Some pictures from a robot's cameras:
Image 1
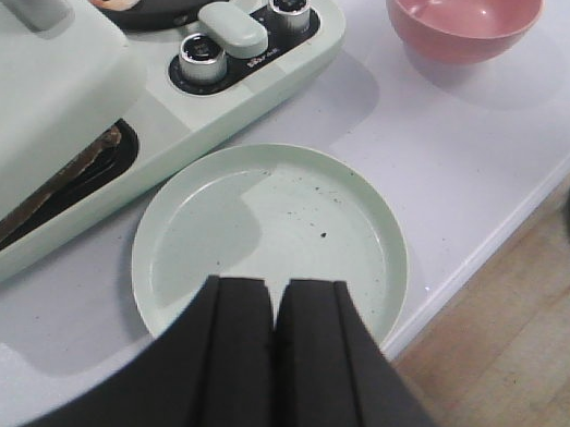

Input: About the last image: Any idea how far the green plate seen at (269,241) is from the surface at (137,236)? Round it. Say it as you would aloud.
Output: four inches
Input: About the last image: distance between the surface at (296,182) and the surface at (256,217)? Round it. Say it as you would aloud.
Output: two inches
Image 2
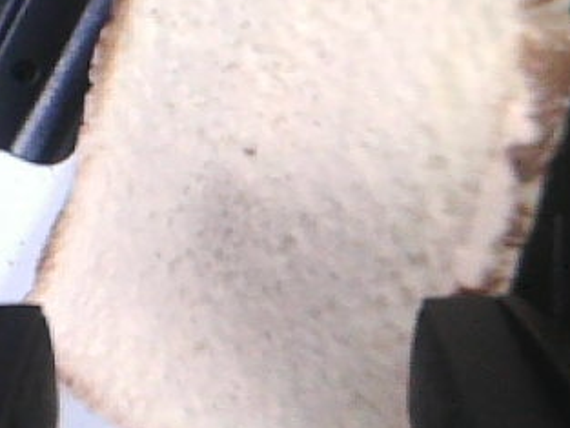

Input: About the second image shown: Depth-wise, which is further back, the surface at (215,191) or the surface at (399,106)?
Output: the surface at (215,191)
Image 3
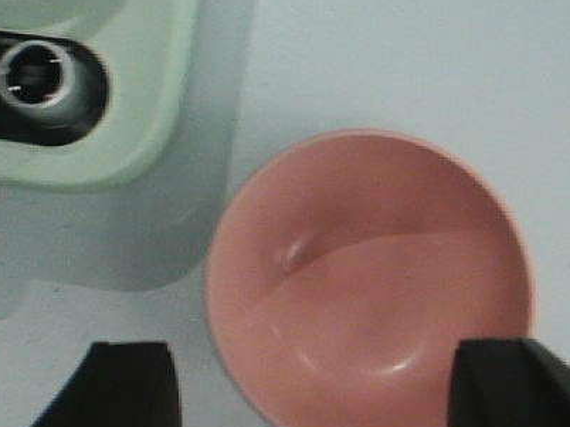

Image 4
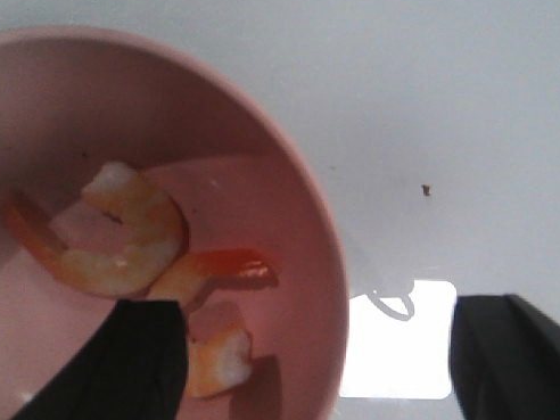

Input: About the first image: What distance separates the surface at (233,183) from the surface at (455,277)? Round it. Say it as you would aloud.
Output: seven inches
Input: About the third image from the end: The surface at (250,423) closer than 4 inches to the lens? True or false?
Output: false
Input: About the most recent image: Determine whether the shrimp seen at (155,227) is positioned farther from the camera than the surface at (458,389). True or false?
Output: true
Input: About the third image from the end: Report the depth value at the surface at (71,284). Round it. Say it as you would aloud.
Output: eight inches
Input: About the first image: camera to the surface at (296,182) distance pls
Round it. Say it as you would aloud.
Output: sixteen inches
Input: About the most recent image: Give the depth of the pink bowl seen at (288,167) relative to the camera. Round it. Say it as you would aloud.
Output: five inches
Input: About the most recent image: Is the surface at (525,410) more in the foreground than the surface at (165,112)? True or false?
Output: true
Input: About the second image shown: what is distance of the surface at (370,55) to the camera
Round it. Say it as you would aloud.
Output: six inches
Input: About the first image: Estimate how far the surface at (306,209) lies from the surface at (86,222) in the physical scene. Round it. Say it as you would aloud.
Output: six inches
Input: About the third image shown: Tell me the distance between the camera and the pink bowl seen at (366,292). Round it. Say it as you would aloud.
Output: thirteen inches
